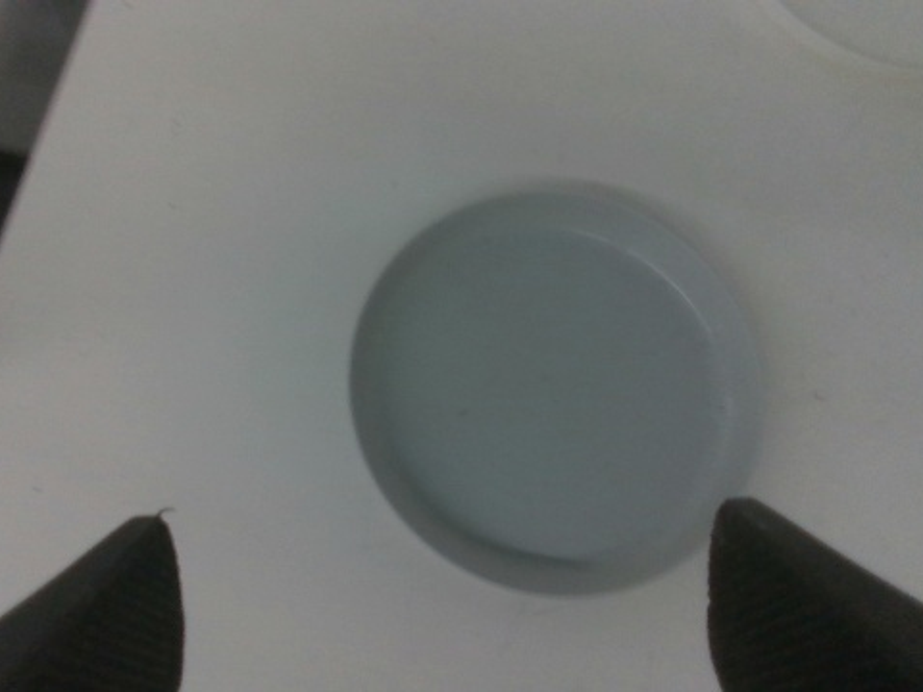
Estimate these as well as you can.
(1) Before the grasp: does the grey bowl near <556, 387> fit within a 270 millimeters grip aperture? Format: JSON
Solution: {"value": true}
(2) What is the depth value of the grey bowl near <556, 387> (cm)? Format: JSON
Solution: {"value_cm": 39}
